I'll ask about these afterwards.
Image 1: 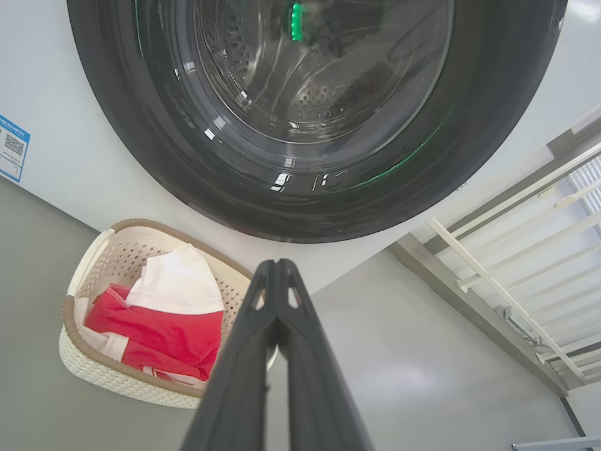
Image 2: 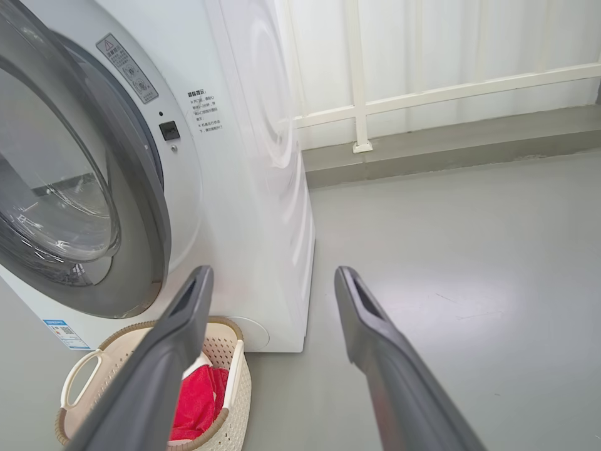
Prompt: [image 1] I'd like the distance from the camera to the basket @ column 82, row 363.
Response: about 35.9 centimetres

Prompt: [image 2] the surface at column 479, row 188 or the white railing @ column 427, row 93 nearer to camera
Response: the surface at column 479, row 188

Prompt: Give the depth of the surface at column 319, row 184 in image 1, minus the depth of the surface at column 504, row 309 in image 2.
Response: -20.1 centimetres

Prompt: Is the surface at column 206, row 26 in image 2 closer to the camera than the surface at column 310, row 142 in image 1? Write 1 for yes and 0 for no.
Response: 1

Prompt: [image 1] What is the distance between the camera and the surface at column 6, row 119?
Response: about 39.9 centimetres

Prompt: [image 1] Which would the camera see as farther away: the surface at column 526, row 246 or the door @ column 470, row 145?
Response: the surface at column 526, row 246

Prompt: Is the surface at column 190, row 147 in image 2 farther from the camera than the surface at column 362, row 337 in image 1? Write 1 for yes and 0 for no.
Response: 0

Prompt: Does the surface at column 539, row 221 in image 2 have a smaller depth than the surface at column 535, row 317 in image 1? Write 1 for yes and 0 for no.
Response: 1

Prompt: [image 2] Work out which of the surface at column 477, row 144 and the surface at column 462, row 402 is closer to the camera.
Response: the surface at column 462, row 402

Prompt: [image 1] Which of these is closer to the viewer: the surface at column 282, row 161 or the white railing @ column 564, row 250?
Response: the surface at column 282, row 161

